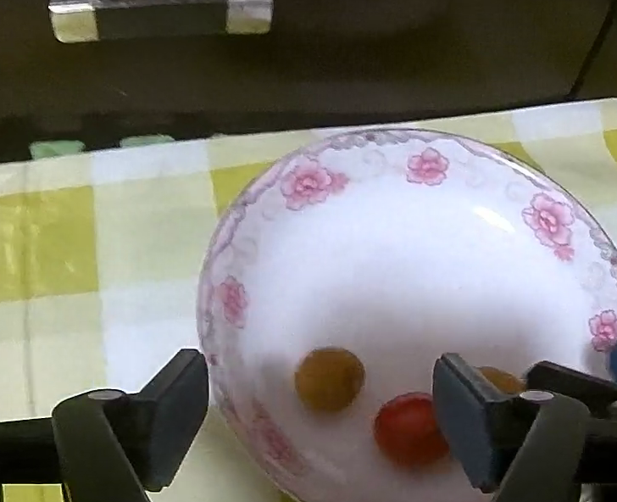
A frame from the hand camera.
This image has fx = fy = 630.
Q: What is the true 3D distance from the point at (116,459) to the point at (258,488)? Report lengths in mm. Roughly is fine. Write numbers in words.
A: one hundred fifty-five millimetres
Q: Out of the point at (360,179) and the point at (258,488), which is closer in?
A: the point at (258,488)
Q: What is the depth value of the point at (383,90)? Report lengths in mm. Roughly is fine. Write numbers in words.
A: three hundred fifteen millimetres
